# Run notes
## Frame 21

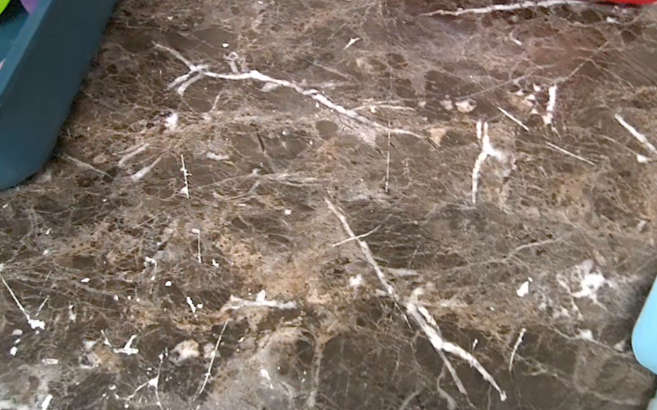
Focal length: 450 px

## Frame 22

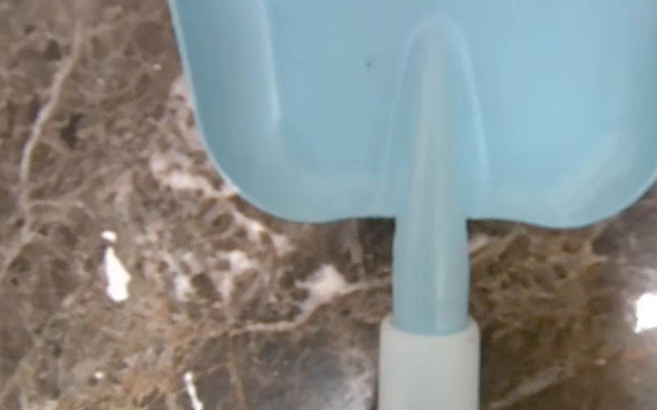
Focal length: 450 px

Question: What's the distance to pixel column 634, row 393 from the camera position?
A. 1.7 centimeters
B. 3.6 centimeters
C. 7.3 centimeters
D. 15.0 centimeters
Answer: C

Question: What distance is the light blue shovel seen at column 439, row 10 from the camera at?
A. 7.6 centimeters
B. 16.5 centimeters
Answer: A

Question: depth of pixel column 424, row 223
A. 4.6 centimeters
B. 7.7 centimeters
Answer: B

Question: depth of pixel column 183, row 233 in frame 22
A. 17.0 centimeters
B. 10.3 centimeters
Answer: B

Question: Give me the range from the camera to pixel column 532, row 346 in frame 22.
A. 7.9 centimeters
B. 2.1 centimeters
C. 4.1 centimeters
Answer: A

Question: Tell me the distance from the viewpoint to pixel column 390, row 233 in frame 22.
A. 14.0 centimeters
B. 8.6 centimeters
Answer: B

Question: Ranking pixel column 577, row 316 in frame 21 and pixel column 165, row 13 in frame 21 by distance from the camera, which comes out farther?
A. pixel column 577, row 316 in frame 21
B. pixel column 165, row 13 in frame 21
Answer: B

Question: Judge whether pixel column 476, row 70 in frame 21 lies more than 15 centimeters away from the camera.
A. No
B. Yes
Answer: B

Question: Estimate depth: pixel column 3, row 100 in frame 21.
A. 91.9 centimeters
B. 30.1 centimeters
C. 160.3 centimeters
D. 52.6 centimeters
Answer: B

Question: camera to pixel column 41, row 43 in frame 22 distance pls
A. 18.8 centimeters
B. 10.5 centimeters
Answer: B

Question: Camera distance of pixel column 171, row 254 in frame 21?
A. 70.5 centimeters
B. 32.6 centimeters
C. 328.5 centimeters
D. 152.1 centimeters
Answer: B

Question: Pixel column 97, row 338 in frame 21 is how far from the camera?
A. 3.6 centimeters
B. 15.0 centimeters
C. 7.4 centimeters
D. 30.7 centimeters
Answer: D

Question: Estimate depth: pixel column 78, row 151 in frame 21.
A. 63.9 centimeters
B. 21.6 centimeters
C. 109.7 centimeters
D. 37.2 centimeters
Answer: D

